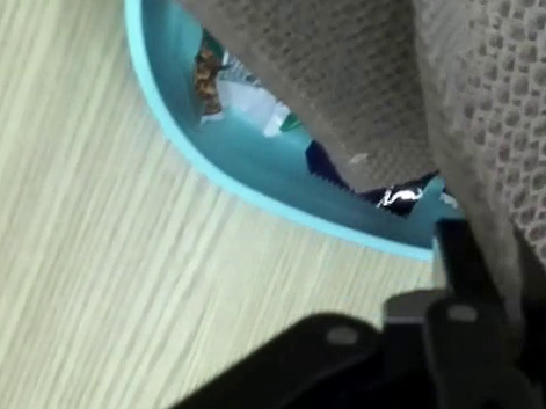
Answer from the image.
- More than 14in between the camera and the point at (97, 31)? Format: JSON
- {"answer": false}
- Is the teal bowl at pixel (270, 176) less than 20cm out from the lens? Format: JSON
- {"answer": false}
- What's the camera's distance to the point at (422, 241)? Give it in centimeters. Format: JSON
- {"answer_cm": 26.1}
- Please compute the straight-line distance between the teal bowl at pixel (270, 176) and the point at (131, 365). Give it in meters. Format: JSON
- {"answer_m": 0.086}
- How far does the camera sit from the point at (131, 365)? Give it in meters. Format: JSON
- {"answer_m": 0.287}
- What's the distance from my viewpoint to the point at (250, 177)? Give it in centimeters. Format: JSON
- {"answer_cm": 24.4}
